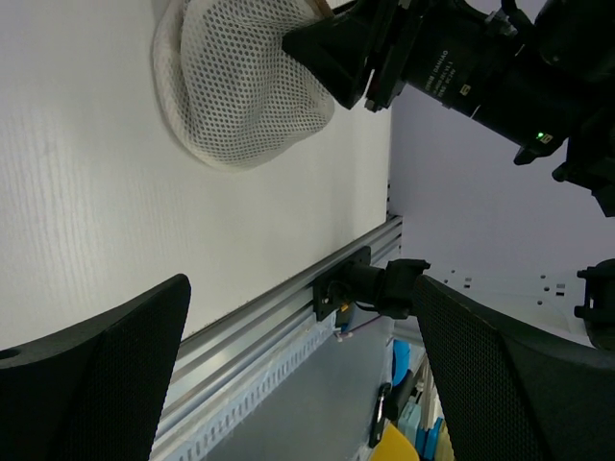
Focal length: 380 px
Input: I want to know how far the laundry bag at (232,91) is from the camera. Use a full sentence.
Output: From the lens, the laundry bag at (232,91) is about 294 millimeters away.
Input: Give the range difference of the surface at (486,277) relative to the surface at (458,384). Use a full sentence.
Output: In this image, the surface at (486,277) is behind the surface at (458,384) by roughly 379 millimeters.
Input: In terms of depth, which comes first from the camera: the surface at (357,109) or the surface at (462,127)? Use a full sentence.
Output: From the camera's viewpoint, the closer of the surface at (357,109) and the surface at (462,127) is the surface at (357,109).
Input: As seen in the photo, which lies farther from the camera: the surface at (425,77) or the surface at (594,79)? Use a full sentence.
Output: Of the pair the surface at (425,77) and the surface at (594,79), the one farther out is the surface at (425,77).
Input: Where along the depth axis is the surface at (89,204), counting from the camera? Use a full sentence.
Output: Seen from the camera, the surface at (89,204) lies at a depth of 262 millimeters.
